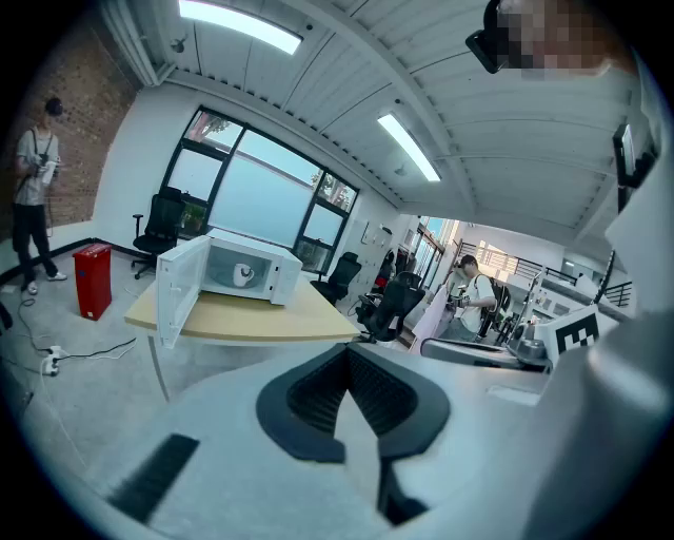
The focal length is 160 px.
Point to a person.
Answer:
[35, 178]

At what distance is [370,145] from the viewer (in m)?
2.211

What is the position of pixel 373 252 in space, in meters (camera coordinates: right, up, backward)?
(0.727, 0.339, -3.335)

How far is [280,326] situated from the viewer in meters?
0.644

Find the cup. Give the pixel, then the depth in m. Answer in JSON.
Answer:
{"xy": [243, 275], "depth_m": 0.683}

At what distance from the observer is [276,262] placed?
729 mm

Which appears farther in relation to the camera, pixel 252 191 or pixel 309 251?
pixel 309 251

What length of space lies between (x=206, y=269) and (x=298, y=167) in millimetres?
2845

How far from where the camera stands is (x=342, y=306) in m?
3.152

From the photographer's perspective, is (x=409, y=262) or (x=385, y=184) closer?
(x=385, y=184)

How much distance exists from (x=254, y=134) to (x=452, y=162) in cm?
314.9

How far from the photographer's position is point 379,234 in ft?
10.754

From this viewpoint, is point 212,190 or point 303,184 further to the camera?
point 303,184

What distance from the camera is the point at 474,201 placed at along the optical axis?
222.6cm

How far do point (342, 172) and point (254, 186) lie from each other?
173.2 cm

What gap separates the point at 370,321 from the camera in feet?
5.481

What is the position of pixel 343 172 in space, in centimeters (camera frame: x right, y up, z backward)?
(9.4, 196.5, -296.5)

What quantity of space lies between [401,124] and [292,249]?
2685 mm

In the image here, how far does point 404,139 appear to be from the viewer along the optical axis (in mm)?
1399
